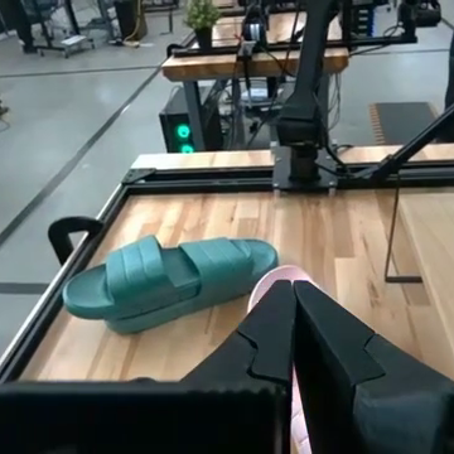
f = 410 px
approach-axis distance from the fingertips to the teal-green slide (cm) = 38
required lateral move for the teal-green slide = left
